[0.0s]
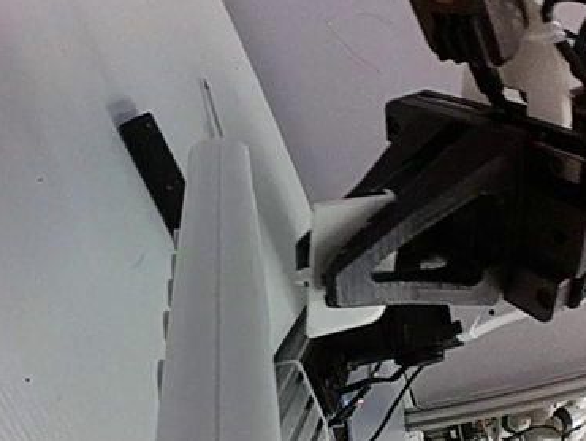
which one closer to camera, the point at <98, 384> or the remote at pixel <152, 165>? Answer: The point at <98, 384>.
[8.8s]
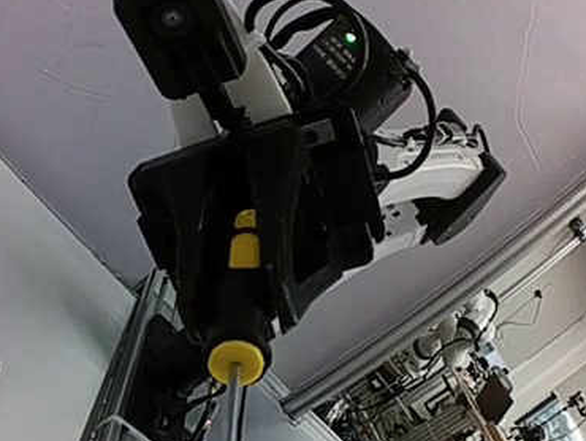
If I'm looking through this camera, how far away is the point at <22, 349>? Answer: 43.2 cm.
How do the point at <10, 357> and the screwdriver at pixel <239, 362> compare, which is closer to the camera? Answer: The screwdriver at pixel <239, 362>.
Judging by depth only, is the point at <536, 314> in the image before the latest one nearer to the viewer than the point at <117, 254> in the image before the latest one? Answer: Yes.
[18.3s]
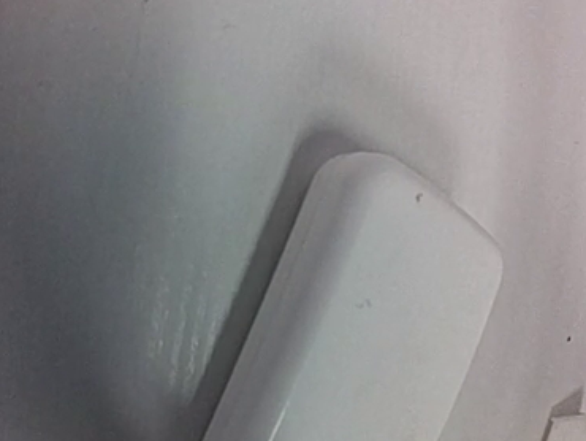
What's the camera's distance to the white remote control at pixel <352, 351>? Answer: 9.2 cm.
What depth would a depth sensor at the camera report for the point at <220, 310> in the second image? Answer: 14.2 cm.
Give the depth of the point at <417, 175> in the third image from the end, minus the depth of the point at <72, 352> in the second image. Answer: -30.1 cm.
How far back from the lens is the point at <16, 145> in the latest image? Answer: 7.4 cm.
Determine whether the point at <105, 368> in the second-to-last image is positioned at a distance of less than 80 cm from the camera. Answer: Yes.
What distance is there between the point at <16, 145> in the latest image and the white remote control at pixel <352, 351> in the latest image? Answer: 6.5 cm.
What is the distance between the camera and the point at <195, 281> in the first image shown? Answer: 8.8 cm.
